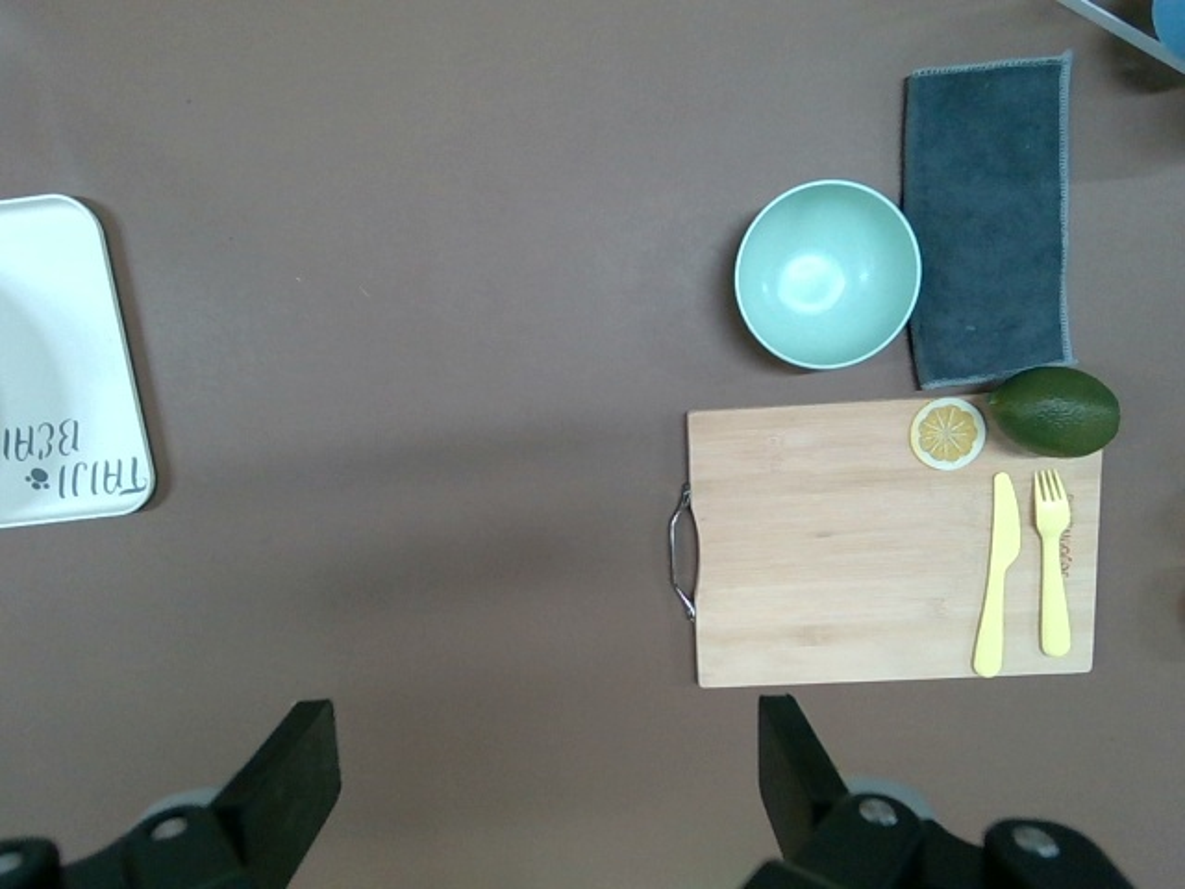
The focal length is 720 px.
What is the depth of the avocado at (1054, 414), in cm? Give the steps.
Real size ≈ 6.5 cm
Endpoints: (1054, 367), (1054, 456)
Apparent size = 456 - 367 = 89 px
Distance from the camera = focal length × real size / apparent size = 720 × 6.5 / 89 = 52.6 cm
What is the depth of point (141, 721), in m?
0.65
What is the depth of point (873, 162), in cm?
54.7
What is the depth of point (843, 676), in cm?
60.4
